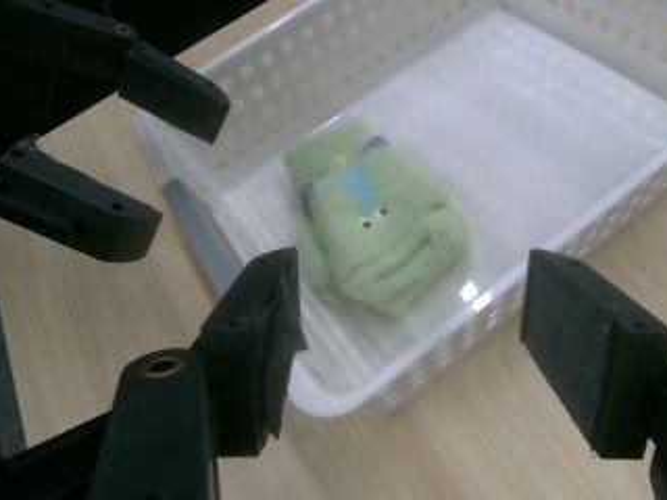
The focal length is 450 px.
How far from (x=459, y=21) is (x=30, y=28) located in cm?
28.2

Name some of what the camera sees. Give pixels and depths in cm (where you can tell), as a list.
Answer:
- basket (659, 146)
- mitten (378, 223): 23.1 cm

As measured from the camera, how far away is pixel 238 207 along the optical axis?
316 millimetres

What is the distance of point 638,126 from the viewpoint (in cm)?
26.2

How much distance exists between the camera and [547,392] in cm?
21.0

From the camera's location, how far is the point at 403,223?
0.220 meters

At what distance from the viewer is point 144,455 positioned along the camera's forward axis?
0.047m

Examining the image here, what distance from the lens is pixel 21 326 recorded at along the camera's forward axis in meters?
0.323

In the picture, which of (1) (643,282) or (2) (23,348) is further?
(2) (23,348)

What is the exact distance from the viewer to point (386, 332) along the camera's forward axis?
9.70 inches

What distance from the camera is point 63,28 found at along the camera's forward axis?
0.163m

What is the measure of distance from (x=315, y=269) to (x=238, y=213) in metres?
0.096

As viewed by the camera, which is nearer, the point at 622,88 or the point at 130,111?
the point at 622,88

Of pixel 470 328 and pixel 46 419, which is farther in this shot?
pixel 46 419

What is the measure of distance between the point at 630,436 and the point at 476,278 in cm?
18.2

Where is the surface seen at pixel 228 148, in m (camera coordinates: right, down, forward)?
(-0.068, -0.067, 0.304)

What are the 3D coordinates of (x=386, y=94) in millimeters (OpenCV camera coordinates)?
(40, -114, 331)

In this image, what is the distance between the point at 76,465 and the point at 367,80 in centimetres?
31.3
